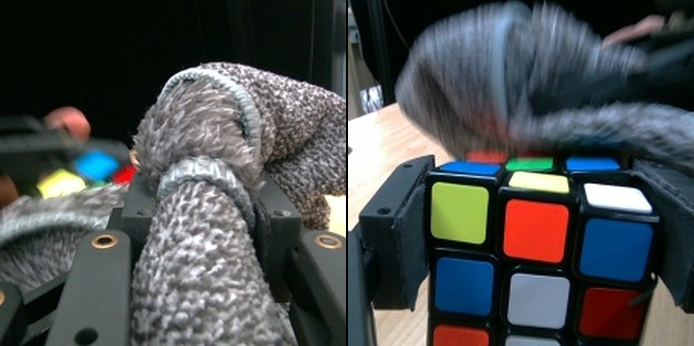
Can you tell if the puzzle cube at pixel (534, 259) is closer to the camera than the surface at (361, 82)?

yes

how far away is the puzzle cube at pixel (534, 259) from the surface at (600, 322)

about 24 millimeters

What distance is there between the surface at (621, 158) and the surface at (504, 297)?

about 68 millimeters

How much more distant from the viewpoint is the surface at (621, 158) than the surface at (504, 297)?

about 36 millimeters

